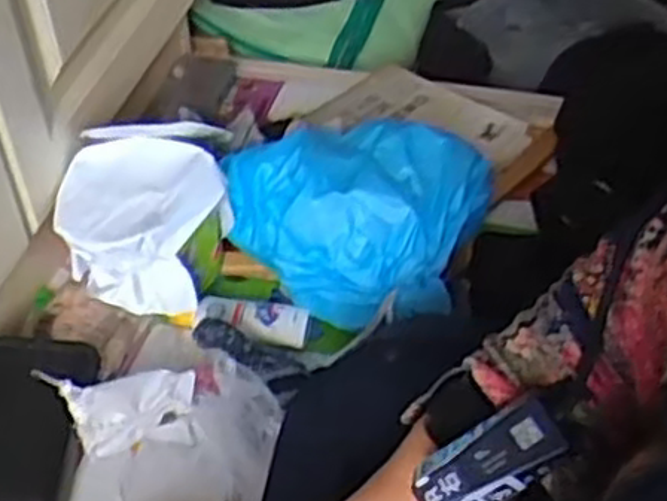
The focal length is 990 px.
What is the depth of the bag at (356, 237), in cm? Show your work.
Edge pixels: (226, 196), (492, 196)
True size ~ 23.1 cm
Size in the image = 492 - 226 = 266 px
Depth = focal length * true size / size in the image = 990 * 23.1 / 266 = 86.0 cm
